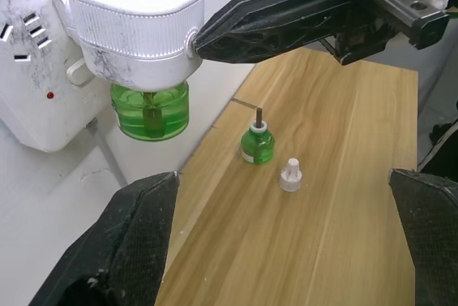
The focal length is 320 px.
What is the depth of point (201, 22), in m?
0.150
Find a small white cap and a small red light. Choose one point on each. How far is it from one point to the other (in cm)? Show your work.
Small white cap: at (291, 175), depth ≈ 37.7 cm
Small red light: at (51, 96), depth ≈ 16.9 cm
Difference across the image ≈ 15.8 cm
Depth difference = 37.7 - 16.9 = 20.8 cm
Distance = √(difference across the image² + depth difference²) = √(15.8² + 20.8²) = 26.1 cm
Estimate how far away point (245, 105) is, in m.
0.510
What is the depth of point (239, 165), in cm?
41.8
